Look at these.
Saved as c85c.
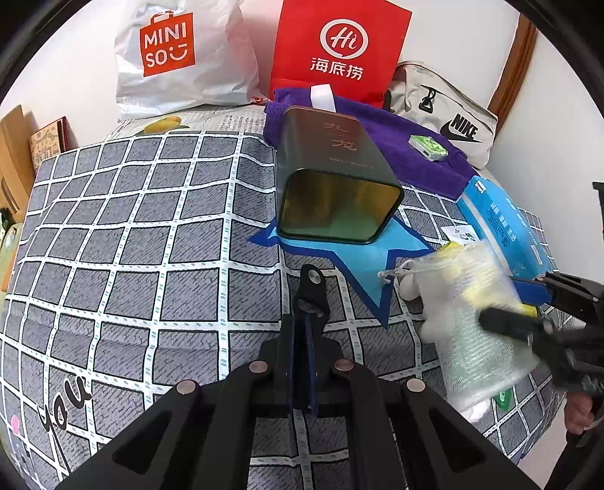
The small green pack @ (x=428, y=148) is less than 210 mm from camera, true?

no

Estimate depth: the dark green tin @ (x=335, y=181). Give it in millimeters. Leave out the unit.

131

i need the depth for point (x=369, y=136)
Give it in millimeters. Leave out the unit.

174

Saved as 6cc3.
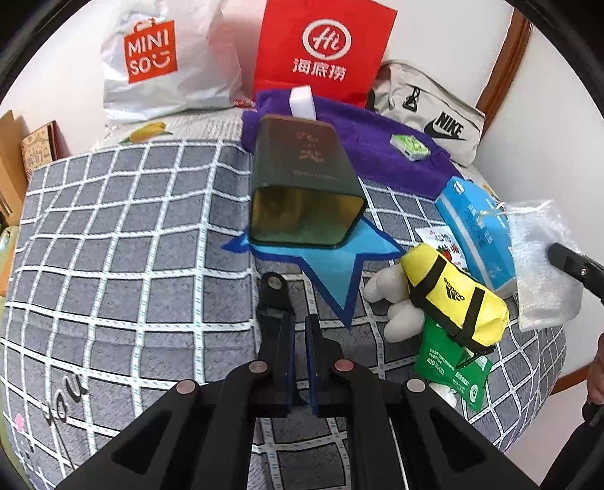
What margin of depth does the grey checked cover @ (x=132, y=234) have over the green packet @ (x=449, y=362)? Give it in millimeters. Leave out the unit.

27

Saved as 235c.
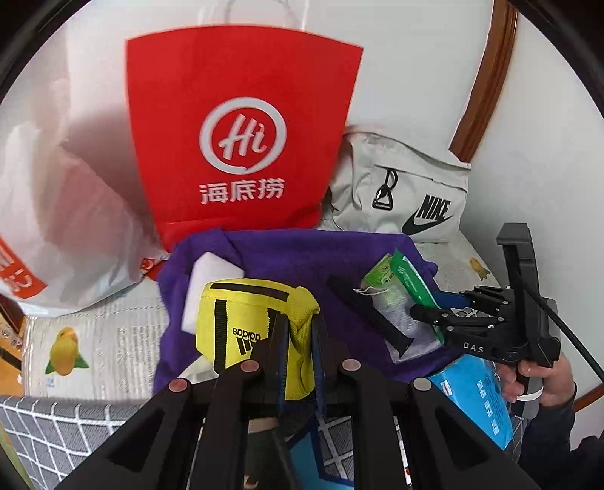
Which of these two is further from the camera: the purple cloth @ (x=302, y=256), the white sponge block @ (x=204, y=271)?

purple cloth

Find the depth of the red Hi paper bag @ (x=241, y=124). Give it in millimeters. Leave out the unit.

189

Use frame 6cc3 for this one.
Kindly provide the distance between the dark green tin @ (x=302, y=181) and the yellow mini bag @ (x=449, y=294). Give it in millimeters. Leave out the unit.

140

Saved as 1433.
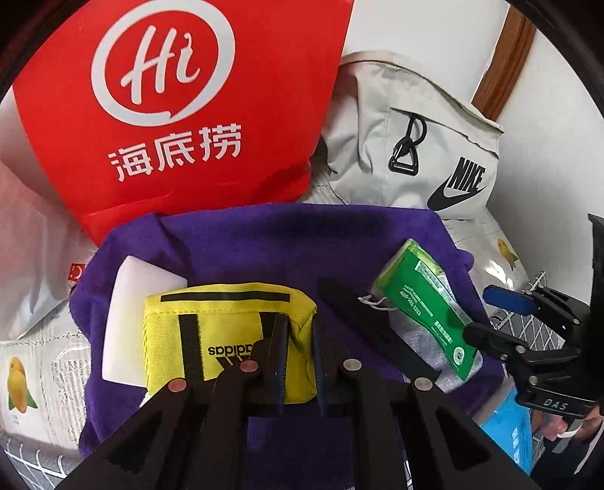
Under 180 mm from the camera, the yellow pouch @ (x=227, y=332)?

yes

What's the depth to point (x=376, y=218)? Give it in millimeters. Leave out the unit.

213

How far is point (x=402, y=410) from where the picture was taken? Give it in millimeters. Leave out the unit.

63

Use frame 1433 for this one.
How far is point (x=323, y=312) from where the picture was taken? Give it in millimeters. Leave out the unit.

180

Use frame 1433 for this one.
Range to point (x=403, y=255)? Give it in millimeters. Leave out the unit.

185

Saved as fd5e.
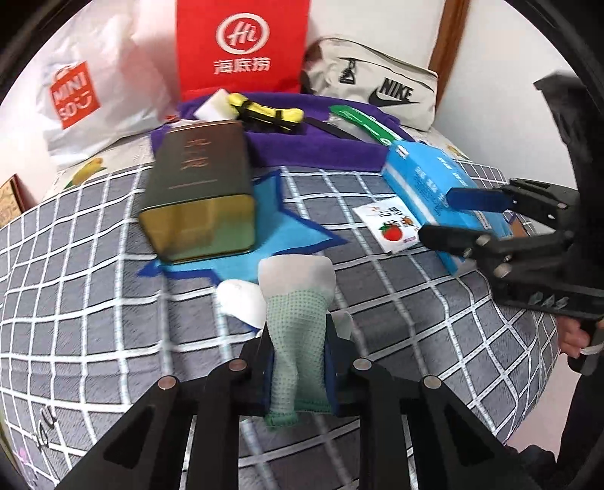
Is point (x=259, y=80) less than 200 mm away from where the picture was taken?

no

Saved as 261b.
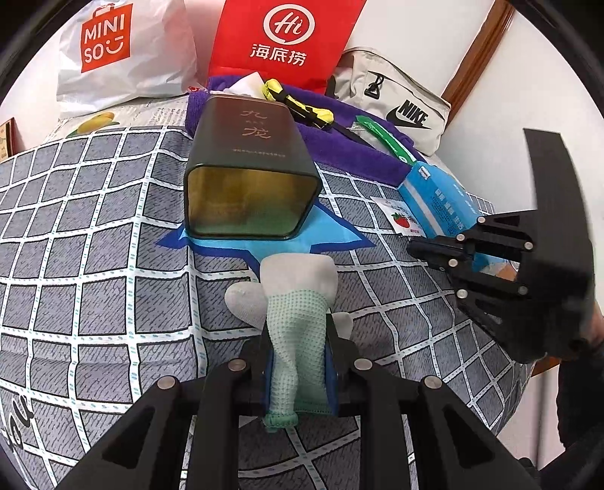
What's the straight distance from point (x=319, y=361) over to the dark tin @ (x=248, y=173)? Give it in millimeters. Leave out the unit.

98

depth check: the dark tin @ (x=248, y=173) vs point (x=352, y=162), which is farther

point (x=352, y=162)

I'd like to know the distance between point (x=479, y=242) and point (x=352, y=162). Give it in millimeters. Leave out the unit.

167

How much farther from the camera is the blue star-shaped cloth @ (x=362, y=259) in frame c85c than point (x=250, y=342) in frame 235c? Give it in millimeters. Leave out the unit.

44

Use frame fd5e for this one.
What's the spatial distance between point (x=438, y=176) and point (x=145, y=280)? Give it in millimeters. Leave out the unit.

280

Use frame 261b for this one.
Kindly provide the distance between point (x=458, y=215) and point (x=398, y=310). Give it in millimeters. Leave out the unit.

133

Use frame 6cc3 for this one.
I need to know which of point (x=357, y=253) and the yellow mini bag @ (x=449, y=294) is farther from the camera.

point (x=357, y=253)

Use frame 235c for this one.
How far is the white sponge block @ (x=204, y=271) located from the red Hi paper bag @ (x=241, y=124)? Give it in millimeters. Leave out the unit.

147

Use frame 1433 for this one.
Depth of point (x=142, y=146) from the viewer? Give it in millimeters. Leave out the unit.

113

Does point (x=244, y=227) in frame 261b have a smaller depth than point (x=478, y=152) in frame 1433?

yes

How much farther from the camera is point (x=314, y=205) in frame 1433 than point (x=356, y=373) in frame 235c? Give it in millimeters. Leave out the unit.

124

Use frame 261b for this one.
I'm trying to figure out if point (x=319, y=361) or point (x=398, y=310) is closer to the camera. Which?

point (x=319, y=361)

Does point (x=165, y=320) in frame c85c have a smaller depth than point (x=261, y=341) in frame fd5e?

no

